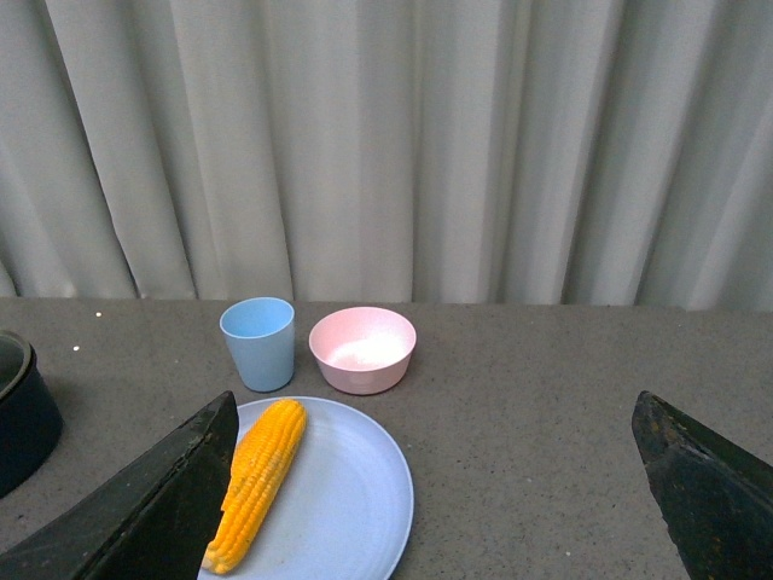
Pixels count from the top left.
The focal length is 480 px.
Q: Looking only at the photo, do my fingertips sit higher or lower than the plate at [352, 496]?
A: higher
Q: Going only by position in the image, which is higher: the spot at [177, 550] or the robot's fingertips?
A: the robot's fingertips
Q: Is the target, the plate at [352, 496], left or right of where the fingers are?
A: left
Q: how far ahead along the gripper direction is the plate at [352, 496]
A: 19.1 centimeters
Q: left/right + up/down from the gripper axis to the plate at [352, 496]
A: left by 3.8 centimeters, then down by 28.1 centimeters
